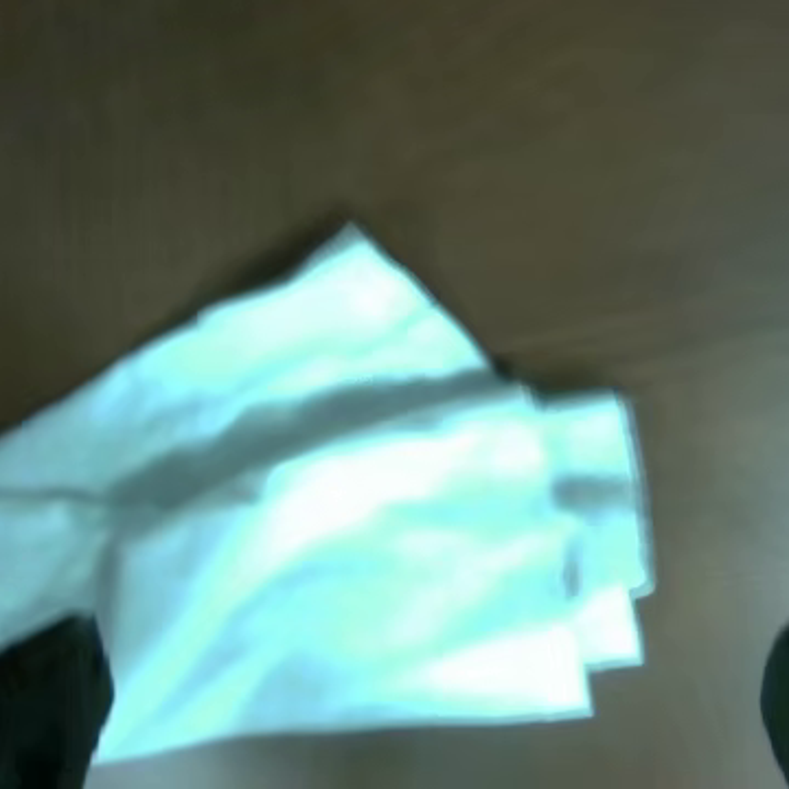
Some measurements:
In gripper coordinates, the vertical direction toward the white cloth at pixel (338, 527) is down.
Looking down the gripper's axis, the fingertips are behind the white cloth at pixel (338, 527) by 14.9 centimeters.
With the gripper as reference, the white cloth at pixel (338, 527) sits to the left.
